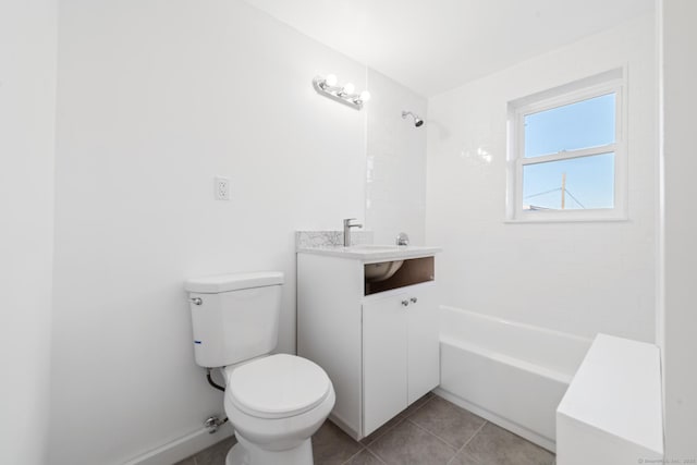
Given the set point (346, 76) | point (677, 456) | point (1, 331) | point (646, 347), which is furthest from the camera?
point (346, 76)

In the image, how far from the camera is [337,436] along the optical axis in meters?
1.51

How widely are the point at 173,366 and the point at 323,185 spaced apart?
1.27m

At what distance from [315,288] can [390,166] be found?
1.24m

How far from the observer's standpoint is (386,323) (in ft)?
4.83

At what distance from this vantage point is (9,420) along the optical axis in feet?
2.11

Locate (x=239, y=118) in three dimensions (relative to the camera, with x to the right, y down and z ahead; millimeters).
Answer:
(-585, -611, 1525)

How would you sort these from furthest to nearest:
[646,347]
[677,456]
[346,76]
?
[346,76] > [646,347] > [677,456]

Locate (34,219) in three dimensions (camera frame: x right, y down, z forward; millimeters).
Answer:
(-919, -38, 834)

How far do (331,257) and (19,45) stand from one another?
1.23m

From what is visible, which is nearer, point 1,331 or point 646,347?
point 1,331

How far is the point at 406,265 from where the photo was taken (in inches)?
70.0

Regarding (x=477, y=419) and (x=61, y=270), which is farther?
(x=477, y=419)

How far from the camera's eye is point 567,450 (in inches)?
25.5

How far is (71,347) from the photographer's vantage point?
109 centimetres

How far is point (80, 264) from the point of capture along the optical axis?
1.10m

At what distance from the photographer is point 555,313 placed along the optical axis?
192cm

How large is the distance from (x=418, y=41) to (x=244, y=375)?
216 centimetres

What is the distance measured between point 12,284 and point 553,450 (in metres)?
2.16

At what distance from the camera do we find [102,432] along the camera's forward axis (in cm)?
115

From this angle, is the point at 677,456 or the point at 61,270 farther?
the point at 61,270

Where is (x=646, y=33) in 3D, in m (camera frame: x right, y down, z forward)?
(1.67, -1.12, 1.60)

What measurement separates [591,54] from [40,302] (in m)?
2.98
